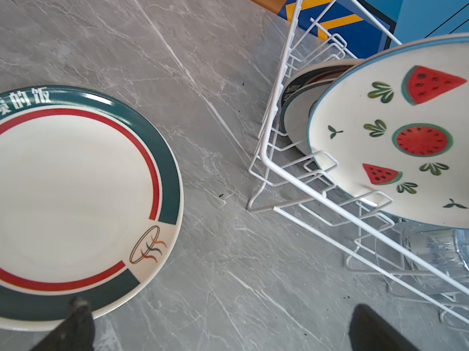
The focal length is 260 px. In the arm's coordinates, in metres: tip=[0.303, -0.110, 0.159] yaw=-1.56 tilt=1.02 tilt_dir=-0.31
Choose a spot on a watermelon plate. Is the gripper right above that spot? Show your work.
Watermelon plate: pixel (461, 134)
Where the gripper would land: (136, 320)
Gap right in the picture: about 0.183 m
Gap up in the picture: about 0.111 m
Picture right, in the arm's axes = (cos(yaw), sin(yaw)) = (cos(-1.56), sin(-1.56)) = (0.011, -1.000)
Picture up, in the arm's axes = (-sin(yaw), cos(yaw)) = (1.000, 0.011)
Move = gap right * picture right + gap up * picture up = 0.183 * (0.011, -1.000) + 0.111 * (1.000, 0.011) = (0.113, -0.182) m
Goal = tip + move = (0.303, -0.110) + (0.113, -0.182) = (0.416, -0.292) m
Length of the move = sqrt(0.113^2 + (-0.182)^2) = 0.214 m
Lined up (within 0.02 m)? 0.214 >= 0.02, so no
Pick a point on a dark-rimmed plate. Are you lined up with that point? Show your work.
Dark-rimmed plate: pixel (40, 204)
Where the gripper would land: (136, 320)
Gap right in the picture: about -0.084 m
Gap up in the picture: about 0.075 m
Picture right, in the arm's axes = (cos(yaw), sin(yaw)) = (cos(-1.56), sin(-1.56)) = (0.011, -1.000)
Picture up, in the arm's axes = (-sin(yaw), cos(yaw)) = (1.000, 0.011)
Move = gap right * picture right + gap up * picture up = -0.084 * (0.011, -1.000) + 0.075 * (1.000, 0.011) = (0.074, 0.085) m
Goal = tip + move = (0.303, -0.110) + (0.074, 0.085) = (0.377, -0.025) m
Length of the move = sqrt(0.074^2 + 0.085^2) = 0.113 m
Lined up (within 0.02 m)? 0.113 >= 0.02, so no
